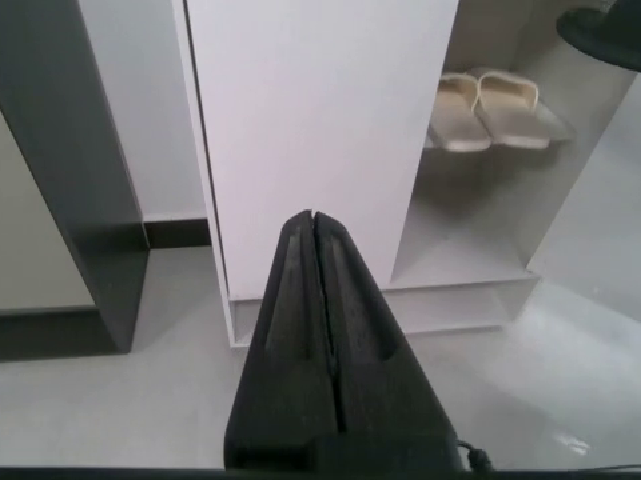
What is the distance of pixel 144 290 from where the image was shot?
940 mm

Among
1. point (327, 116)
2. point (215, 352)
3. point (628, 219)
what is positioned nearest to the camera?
point (327, 116)

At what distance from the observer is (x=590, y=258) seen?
0.75 meters

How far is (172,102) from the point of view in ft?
2.66

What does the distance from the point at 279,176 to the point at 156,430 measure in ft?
1.64

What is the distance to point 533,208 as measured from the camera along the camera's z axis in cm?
81.8

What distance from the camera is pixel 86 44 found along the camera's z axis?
69.3 centimetres

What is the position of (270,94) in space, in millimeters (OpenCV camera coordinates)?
(-57, -162, 489)

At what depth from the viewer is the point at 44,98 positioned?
21.42 inches

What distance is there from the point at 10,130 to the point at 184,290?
53.5 cm

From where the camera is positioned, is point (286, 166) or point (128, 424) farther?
point (128, 424)

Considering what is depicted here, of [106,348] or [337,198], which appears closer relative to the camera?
[337,198]

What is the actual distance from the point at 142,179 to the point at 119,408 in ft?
1.52

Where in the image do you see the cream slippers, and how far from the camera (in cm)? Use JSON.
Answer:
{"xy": [504, 110], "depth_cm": 72.1}

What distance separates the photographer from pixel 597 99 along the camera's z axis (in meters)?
0.66

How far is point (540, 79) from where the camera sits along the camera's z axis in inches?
31.08

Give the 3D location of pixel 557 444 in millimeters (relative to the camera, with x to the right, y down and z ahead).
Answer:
(400, 350, 788)

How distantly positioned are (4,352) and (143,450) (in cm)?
33.6
